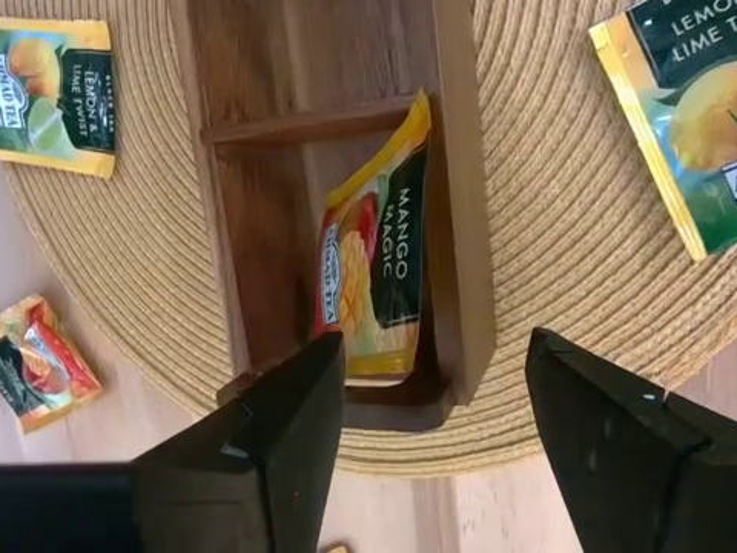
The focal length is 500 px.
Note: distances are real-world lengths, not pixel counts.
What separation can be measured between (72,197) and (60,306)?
6.0 cm

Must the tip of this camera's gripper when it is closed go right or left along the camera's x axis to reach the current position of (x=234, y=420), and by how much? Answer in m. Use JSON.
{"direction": "left", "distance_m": 0.035}

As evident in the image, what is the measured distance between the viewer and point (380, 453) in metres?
0.208

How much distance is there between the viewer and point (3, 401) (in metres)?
0.304

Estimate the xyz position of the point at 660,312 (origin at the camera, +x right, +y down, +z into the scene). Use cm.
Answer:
(9.5, 1.2, 15.6)

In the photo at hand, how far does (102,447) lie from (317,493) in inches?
9.61

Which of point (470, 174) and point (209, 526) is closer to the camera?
point (209, 526)

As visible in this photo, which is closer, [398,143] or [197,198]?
[398,143]

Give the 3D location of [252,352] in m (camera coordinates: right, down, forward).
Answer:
(-0.037, 0.024, 0.163)

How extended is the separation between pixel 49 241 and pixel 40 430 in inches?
4.56

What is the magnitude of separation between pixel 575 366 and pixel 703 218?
0.295 ft

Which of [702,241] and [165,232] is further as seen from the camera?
[165,232]

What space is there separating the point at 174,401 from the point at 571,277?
0.639 feet

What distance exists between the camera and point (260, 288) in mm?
167

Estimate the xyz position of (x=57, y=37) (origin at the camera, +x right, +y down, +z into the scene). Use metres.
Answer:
(-0.135, -0.104, 0.223)

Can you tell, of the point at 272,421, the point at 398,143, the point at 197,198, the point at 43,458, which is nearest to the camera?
the point at 272,421

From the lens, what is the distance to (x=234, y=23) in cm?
16.1

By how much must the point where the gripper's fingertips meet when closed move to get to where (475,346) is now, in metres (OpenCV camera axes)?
(0.015, 0.003, 0.037)

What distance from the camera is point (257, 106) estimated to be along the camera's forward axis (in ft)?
0.557

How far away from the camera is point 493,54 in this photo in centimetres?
16.1

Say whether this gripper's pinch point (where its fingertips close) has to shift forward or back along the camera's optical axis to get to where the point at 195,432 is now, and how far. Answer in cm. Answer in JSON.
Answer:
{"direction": "back", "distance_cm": 4.2}

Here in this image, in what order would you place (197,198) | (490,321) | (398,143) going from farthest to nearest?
(197,198)
(490,321)
(398,143)

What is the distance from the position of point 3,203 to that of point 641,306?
11.94 inches

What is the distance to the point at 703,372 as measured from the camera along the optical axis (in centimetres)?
15.6

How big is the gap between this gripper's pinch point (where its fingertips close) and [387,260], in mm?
28

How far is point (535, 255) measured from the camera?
0.168m

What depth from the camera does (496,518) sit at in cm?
19.6
